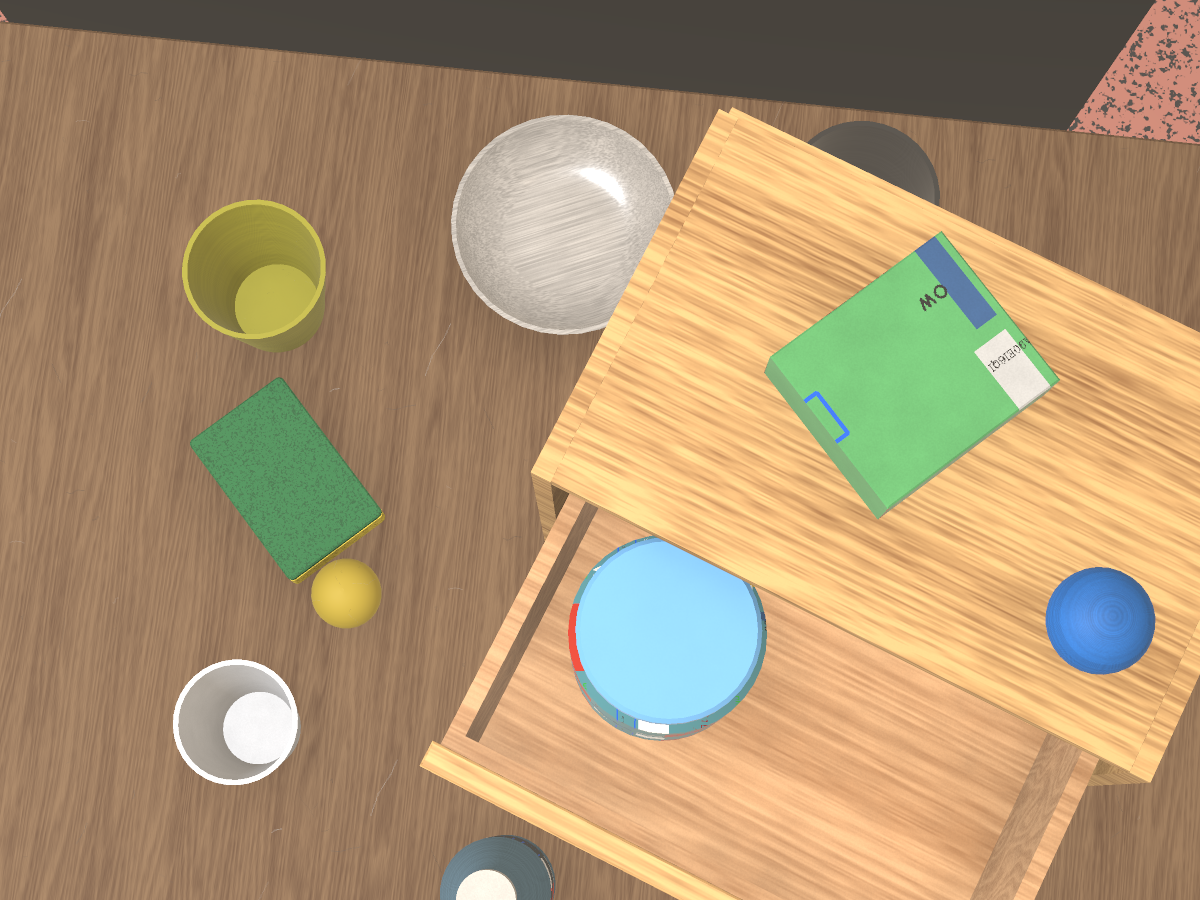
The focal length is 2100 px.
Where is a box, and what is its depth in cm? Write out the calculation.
Pixel: (909, 374)
Endpoints: (818, 442), (1000, 305)
Apparent size = √((1000 - 818)² + (442 - 305)²) = 228 px
True size ≈ 9.5 cm
Distance = focal length · true size / apparent size = 2100 · 9.5 / 228 = 87.5 cm
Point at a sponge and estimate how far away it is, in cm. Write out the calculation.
Pixel: (287, 480)
Endpoints: (234, 408), (340, 552)
Apparent size = √((340 - 234)² + (552 - 408)²) = 179 px
True size ≈ 11.2 cm
Distance = focal length · true size / apparent size = 2100 · 11.2 / 179 = 131.4 cm
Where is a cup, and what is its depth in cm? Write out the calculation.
Pixel: (236, 722)
Endpoints: (191, 767), (279, 678)
Apparent size = √((279 - 191)² + (767 - 678)²) = 125 px
True size ≈ 7.2 cm
Distance = focal length · true size / apparent size = 2100 · 7.2 / 125 = 121.0 cm
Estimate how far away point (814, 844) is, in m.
1.00
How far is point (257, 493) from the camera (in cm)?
128.8
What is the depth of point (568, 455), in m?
0.90
